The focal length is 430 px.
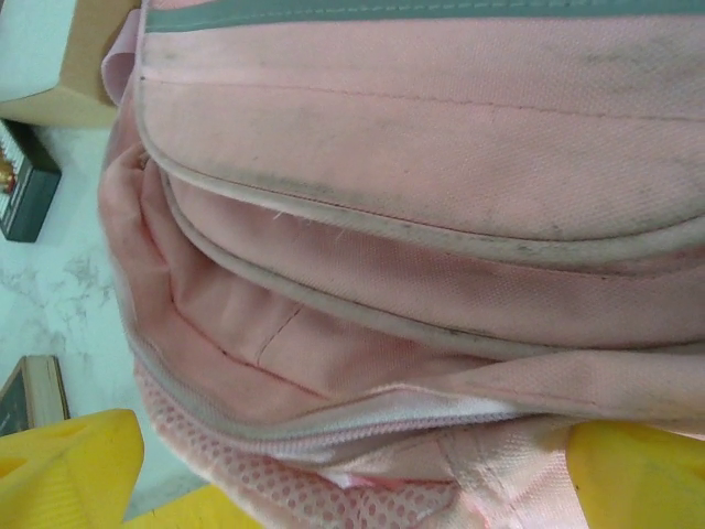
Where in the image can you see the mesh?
(255,475)

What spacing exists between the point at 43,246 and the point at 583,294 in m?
0.388

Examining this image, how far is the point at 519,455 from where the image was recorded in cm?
8.8

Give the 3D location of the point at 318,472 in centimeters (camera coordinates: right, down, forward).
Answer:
(-0.8, 4.9, 10.3)

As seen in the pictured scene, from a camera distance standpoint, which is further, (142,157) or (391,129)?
(142,157)

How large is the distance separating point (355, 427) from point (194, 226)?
0.087 m

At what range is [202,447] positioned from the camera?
115mm

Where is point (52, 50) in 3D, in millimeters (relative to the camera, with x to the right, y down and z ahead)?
(-172, -125, 247)

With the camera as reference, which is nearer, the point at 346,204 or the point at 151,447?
the point at 346,204

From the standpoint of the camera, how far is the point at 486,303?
0.089m

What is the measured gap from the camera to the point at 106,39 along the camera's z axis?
25.3 centimetres

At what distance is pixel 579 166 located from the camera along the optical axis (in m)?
0.081

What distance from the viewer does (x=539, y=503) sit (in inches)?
3.78

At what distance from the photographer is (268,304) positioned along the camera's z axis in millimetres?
124

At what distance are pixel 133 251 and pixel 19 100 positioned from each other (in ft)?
0.702

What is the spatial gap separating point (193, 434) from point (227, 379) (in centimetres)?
1.7

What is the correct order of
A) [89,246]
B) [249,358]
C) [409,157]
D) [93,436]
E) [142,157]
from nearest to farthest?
[93,436]
[409,157]
[249,358]
[142,157]
[89,246]

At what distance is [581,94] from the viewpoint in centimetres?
8.2
